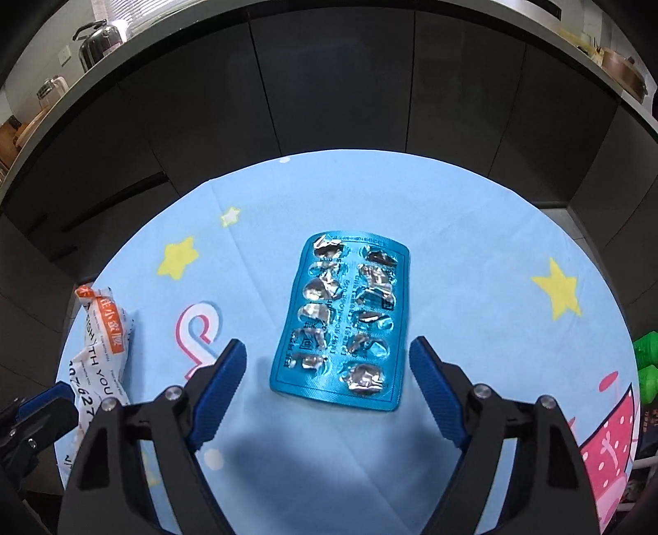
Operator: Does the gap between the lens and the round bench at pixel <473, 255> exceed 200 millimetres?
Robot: No.
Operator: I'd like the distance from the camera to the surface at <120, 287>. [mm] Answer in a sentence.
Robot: In this image, the depth of the surface at <120, 287> is roughly 166 millimetres.
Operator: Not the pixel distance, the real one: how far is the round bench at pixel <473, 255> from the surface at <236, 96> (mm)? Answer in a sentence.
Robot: The straight-line distance between the round bench at pixel <473, 255> and the surface at <236, 96> is 564 millimetres.
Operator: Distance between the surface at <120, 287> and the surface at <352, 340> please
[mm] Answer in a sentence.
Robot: The distance of the surface at <120, 287> from the surface at <352, 340> is about 202 millimetres.
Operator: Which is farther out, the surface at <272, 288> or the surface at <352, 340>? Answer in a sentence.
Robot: Between the surface at <272, 288> and the surface at <352, 340>, the more distant from the lens is the surface at <272, 288>.
